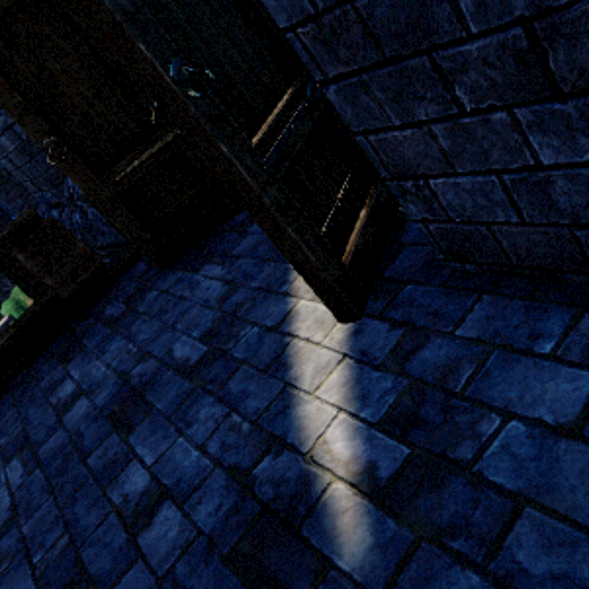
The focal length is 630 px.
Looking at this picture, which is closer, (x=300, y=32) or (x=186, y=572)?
(x=300, y=32)

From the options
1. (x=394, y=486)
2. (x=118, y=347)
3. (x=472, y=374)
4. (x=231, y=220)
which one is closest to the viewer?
(x=394, y=486)

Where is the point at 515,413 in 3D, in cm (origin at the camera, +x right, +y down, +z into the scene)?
(56, 30, 156)

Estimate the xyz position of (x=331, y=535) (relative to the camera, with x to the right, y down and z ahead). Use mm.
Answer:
(103, 637, 1662)

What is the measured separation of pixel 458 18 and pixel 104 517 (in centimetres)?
214

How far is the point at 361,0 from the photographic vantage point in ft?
4.95

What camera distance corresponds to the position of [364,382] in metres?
2.05

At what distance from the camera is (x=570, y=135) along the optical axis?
137 centimetres

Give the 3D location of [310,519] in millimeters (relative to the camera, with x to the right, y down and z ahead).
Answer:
(49, 627, 1755)

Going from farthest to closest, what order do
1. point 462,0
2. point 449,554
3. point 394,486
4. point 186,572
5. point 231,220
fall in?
point 231,220, point 186,572, point 394,486, point 449,554, point 462,0

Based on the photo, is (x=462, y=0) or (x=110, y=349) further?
(x=110, y=349)

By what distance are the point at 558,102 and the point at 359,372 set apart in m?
1.10

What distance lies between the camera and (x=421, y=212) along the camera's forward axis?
6.75 ft

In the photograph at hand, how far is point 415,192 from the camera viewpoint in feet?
6.52

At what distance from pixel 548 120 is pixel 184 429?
1.83m

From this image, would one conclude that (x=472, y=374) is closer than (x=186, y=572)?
Yes

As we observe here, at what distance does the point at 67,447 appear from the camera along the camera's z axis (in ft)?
10.5

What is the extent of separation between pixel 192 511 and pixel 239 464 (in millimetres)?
215

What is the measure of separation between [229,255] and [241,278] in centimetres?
43

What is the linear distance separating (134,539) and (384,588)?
1.11 metres

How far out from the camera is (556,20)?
1.17 m

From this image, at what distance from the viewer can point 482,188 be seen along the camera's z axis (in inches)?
68.3

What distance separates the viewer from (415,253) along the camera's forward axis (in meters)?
2.44
